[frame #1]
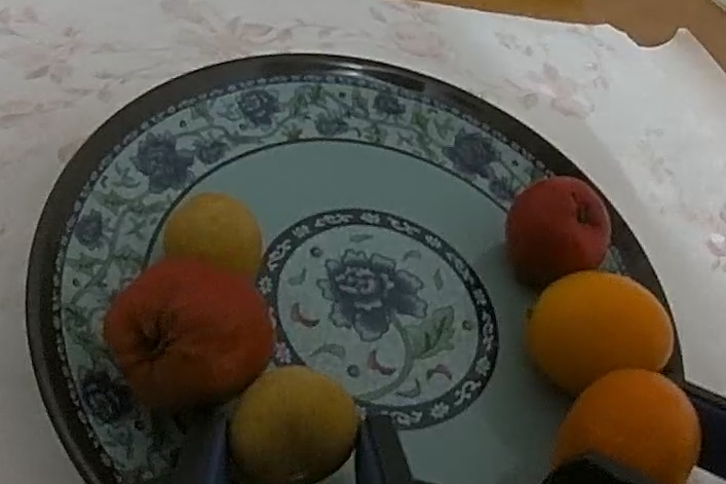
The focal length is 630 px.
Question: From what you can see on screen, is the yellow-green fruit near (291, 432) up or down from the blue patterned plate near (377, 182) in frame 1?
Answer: down

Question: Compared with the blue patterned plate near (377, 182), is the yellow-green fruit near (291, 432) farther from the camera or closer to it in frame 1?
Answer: closer

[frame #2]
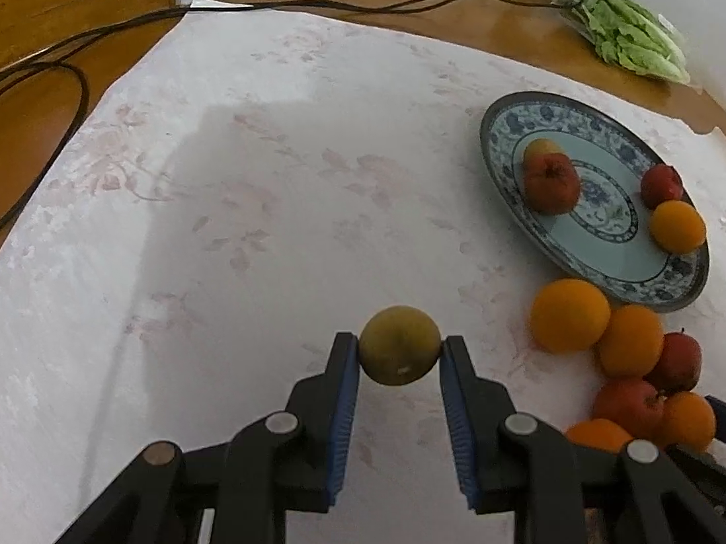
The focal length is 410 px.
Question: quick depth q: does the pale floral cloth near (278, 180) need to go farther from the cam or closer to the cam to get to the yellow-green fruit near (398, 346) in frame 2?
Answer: closer

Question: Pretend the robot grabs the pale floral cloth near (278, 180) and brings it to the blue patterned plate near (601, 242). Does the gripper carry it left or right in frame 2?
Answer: right

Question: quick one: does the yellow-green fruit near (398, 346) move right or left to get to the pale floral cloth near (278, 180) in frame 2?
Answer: left

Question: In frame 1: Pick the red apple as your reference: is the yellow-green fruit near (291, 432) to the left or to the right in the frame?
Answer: left

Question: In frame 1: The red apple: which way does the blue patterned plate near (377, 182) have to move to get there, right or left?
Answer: right

